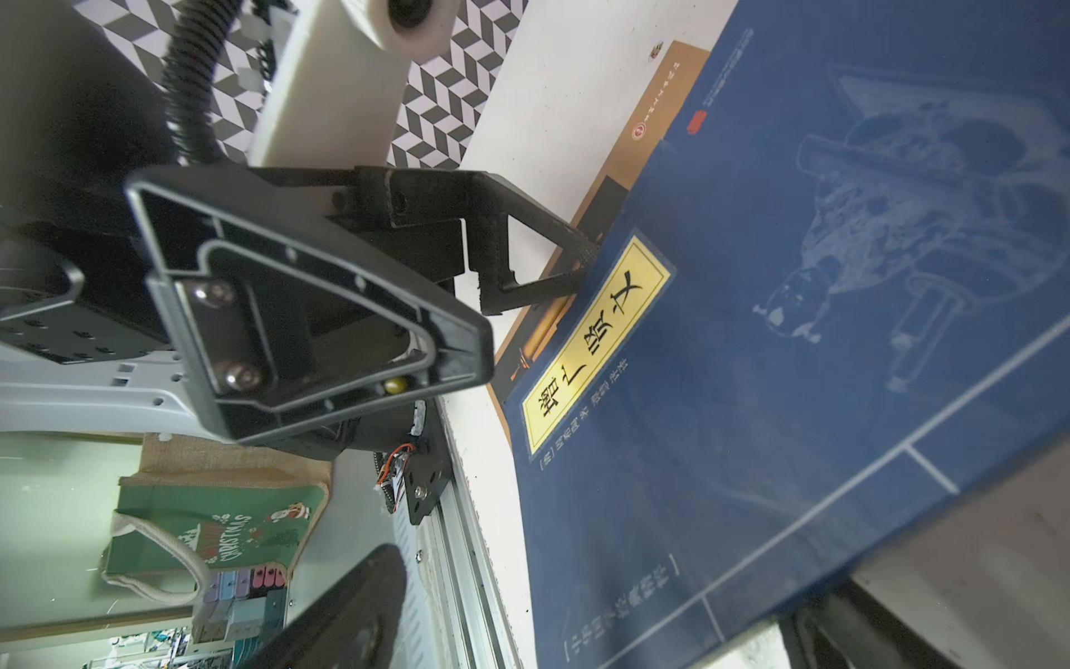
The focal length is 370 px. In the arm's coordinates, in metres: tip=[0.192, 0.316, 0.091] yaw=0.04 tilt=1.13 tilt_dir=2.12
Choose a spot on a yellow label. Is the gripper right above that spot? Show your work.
Yellow label: pixel (637, 280)
Going straight down, the gripper lands at: (615, 557)
Error right in the image ≈ 0.016 m
Error up in the image ≈ 0.085 m
Image right, in the arm's axes = (cos(yaw), sin(yaw)) = (cos(0.04), sin(0.04)) = (0.999, 0.040)
Image up, in the arm's axes = (-sin(yaw), cos(yaw)) = (-0.040, 0.999)
Move = error right × image right + error up × image up = 0.016 × (0.999, 0.040) + 0.085 × (-0.040, 0.999) = (0.013, 0.086) m
New position = tip + move = (0.192, 0.316) + (0.013, 0.086) = (0.205, 0.402) m
Length of the move = √(0.013² + 0.086²) = 0.087 m
Lined up (within 0.02 m)? 0.087 ≥ 0.02, so no
